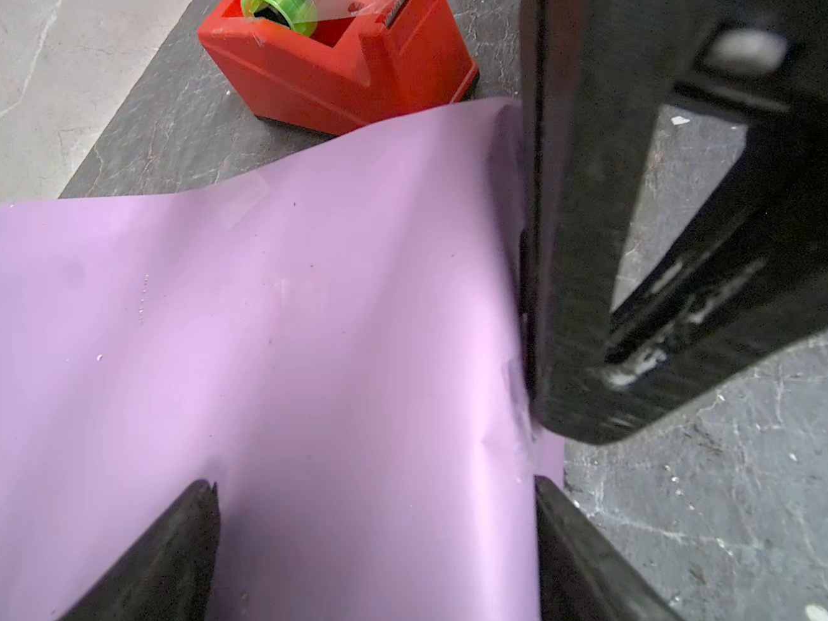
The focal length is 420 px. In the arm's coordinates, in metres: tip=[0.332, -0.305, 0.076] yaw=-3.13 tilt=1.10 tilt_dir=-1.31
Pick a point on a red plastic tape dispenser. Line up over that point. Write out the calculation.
Red plastic tape dispenser: pixel (335, 67)
Spot straight below the gripper: (366, 513)
Gap right in the picture ≈ -0.020 m
Gap up in the picture ≈ 0.183 m
Picture right, in the arm's axes = (cos(yaw), sin(yaw)) = (cos(-3.13), sin(-3.13)) = (-1.000, -0.012)
Picture up, in the arm's axes = (-sin(yaw), cos(yaw)) = (0.012, -1.000)
Move = gap right × picture right + gap up × picture up = -0.020 × (-1.000, -0.012) + 0.183 × (0.012, -1.000) = (0.022, -0.183) m
New position = tip + move = (0.332, -0.305) + (0.022, -0.183) = (0.354, -0.488) m
Distance to move = √(0.022² + (-0.183)²) = 0.184 m
Lined up before moving (within 0.02 m)? 0.184 ≥ 0.02, so no
